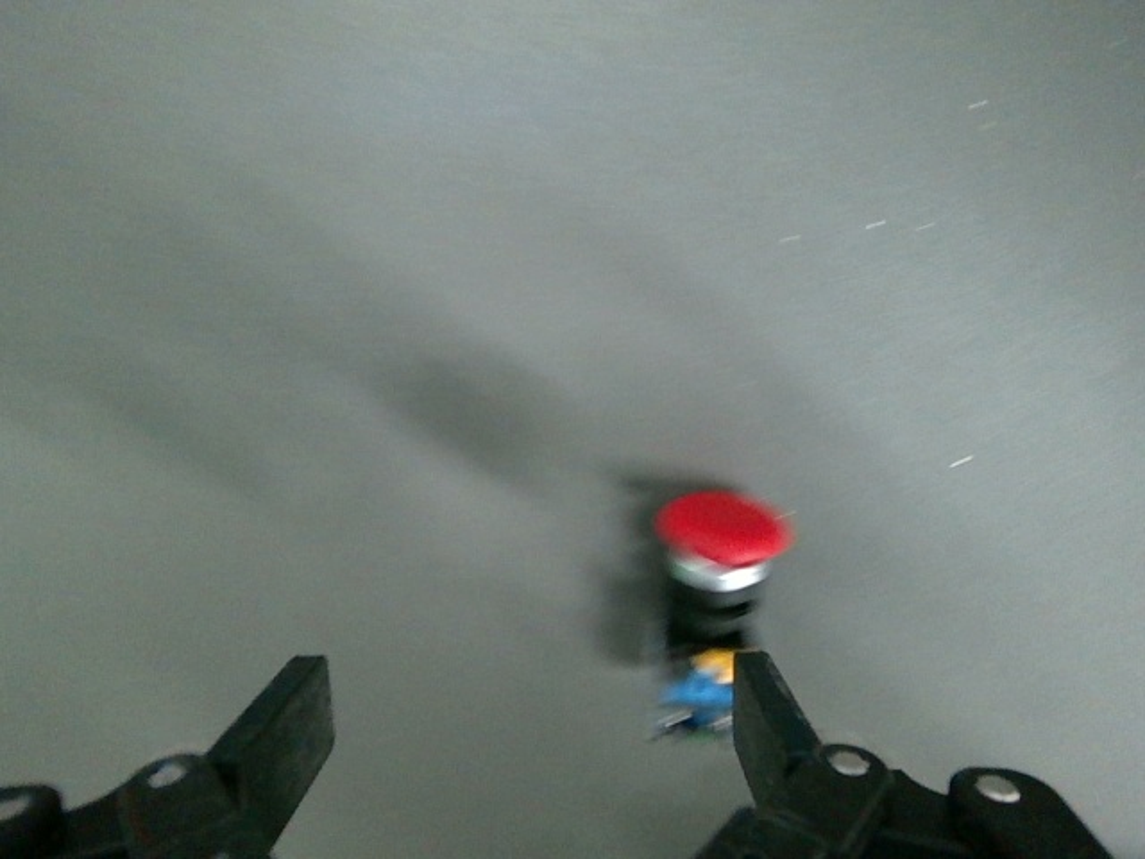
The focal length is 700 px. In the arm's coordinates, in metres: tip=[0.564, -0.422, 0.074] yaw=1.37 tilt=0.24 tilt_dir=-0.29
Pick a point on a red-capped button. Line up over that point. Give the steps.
Red-capped button: pixel (729, 528)
Spot straight below the gripper: (553, 540)
Offset right in the picture ≈ 0.056 m
Offset up in the picture ≈ 0.015 m
Picture right, in the arm's axes = (cos(yaw), sin(yaw)) = (cos(1.37), sin(1.37)) = (0.199, 0.980)
Picture up, in the arm's axes = (-sin(yaw), cos(yaw)) = (-0.980, 0.199)
Move = offset right · picture right + offset up · picture up = 0.056 · (0.199, 0.980) + 0.015 · (-0.980, 0.199) = (-0.004, 0.058) m
Goal = tip + move = (0.564, -0.422) + (-0.004, 0.058) = (0.560, -0.364) m
Distance to move = √((-0.004)² + 0.058²) = 0.058 m
Lined up to begin with (within 0.02 m)? 0.058 ≥ 0.02, so no
